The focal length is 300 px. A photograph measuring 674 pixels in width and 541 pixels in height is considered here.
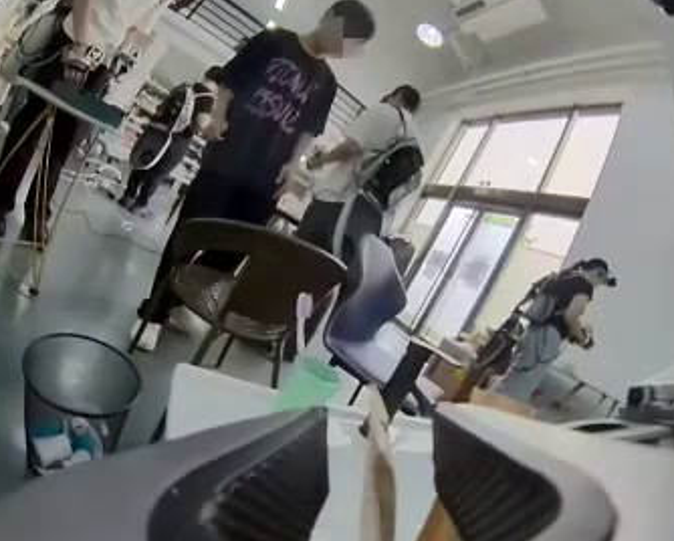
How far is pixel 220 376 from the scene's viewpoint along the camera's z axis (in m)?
0.40

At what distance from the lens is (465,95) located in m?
4.96

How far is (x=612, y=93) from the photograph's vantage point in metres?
2.72

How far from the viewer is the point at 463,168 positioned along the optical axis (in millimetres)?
5015

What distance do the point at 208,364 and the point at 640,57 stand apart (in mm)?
5187

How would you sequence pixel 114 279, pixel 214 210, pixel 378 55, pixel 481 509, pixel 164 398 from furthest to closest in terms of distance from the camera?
pixel 378 55 > pixel 114 279 > pixel 214 210 > pixel 164 398 > pixel 481 509

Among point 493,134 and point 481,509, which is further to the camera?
point 493,134

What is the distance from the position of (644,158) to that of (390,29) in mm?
4862

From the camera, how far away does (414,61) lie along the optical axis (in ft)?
17.07

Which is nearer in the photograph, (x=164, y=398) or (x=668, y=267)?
(x=164, y=398)

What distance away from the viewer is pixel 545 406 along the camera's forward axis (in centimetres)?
207.9

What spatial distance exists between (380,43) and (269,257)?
6.09 m

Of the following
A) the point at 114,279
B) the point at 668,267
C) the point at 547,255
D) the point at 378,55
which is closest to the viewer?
the point at 114,279

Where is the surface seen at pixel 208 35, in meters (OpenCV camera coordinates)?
(-2.150, -3.679, 4.039)

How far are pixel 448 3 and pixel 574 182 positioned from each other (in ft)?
11.66

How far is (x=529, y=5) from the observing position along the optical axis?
285.5 cm

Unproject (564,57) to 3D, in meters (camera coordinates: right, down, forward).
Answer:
(3.025, -2.998, 2.957)

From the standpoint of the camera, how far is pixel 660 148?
6.546ft

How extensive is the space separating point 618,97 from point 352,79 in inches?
178.34

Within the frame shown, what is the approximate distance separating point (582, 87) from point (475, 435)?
5240 mm

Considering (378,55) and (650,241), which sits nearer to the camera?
(650,241)

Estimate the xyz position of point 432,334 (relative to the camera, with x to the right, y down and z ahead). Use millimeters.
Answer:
(1392, 947, 4264)

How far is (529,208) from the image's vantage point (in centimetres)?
357.8
